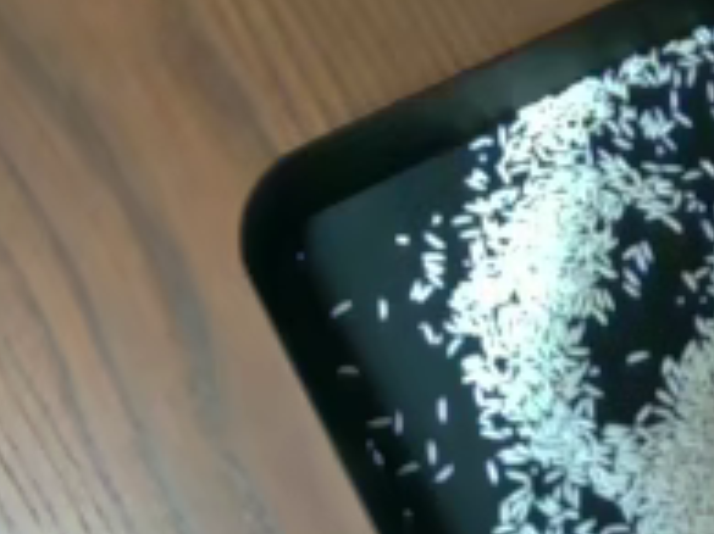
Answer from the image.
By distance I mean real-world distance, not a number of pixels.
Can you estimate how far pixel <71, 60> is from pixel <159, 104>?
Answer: About 3.0 centimetres
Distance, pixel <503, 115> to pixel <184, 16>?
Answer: About 10.3 centimetres
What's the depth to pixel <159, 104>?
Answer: About 36.6 centimetres
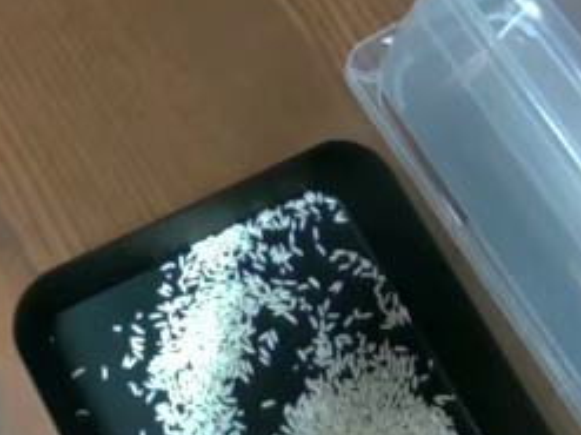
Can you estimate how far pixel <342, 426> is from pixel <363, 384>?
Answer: About 2.3 centimetres
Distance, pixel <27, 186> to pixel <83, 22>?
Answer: About 9.8 centimetres
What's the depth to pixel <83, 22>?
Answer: About 39.7 centimetres
